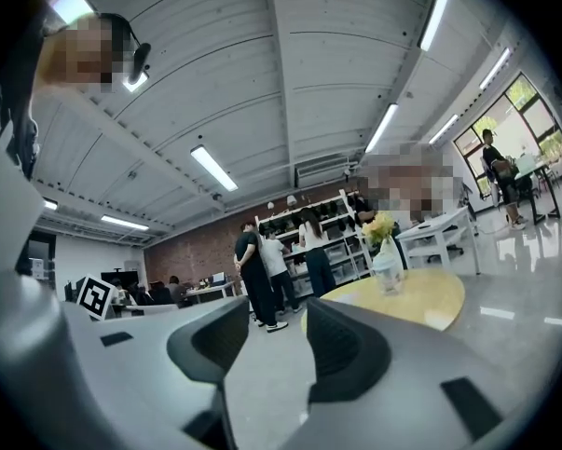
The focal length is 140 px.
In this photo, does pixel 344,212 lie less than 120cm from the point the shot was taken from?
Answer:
no
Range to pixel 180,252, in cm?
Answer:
375.9cm
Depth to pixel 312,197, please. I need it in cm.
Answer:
362.7cm
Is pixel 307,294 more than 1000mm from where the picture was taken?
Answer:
yes
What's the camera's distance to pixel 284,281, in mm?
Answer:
2326mm
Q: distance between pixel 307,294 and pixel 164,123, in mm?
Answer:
3729mm
